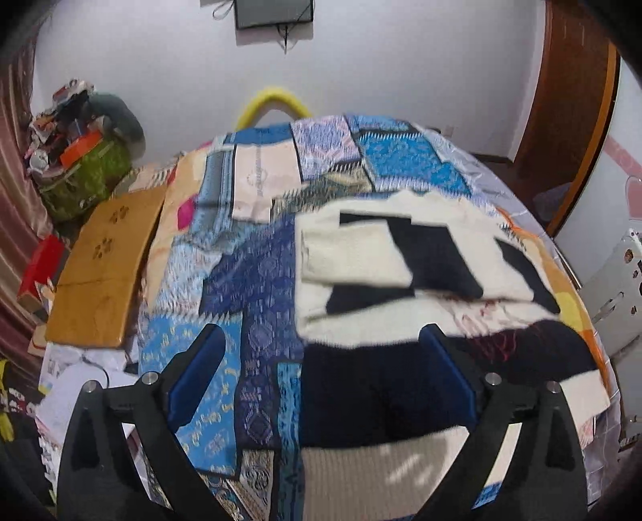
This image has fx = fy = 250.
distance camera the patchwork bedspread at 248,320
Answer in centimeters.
28.0 centimeters
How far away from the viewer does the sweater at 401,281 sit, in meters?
0.265 meters
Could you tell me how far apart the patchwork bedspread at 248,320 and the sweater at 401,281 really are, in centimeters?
18.4 centimeters
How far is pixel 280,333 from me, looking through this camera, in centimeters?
26.2 centimeters
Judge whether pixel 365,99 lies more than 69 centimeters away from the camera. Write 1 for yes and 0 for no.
1
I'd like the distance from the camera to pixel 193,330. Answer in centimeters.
29.2 centimeters
